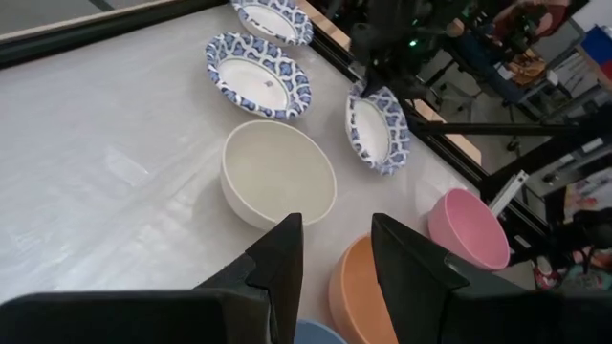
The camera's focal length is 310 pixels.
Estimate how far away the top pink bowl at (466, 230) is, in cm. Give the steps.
Physical size ≈ 16.3 cm
Edge pixels: (434, 206), (509, 252)
Apparent size = sqrt((509 - 434)^2 + (252 - 206)^2) = 88 px
Distance from the camera = focal length * physical size / apparent size = 310 * 16.3 / 88 = 57.4 cm
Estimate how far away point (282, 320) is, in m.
0.07
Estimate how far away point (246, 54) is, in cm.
58.7
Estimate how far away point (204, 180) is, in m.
0.42
